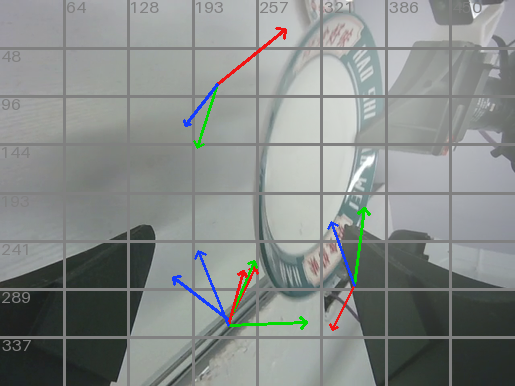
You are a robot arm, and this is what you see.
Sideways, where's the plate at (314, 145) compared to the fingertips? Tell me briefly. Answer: Just about 4.7 cm right.
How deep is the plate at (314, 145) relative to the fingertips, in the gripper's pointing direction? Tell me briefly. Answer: Around 9.7 cm forward.
